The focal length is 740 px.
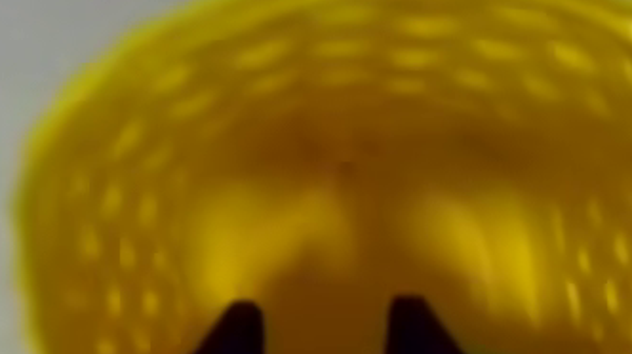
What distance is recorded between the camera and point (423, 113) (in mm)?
242

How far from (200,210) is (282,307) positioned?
0.044m

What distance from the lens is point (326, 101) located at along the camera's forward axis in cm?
23.3

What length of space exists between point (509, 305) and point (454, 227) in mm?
34

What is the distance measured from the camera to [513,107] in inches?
9.05

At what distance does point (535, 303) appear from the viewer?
0.826 feet

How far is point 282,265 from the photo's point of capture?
25.7 cm

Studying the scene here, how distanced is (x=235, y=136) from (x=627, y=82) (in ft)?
0.394

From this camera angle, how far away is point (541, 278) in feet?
0.823

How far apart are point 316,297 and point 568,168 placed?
0.096 metres

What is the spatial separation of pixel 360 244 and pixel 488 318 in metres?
0.053

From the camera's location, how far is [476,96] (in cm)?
23.1

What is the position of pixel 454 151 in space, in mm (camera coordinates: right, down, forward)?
(47, -9, 252)

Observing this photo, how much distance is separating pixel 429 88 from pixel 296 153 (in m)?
0.051

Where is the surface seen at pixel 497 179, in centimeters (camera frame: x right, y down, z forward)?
(6.3, 0.1, 25.2)

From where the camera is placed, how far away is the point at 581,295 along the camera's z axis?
0.242 meters

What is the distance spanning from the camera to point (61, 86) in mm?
275

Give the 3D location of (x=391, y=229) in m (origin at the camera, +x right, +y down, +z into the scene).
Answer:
(0.026, 0.018, 0.258)
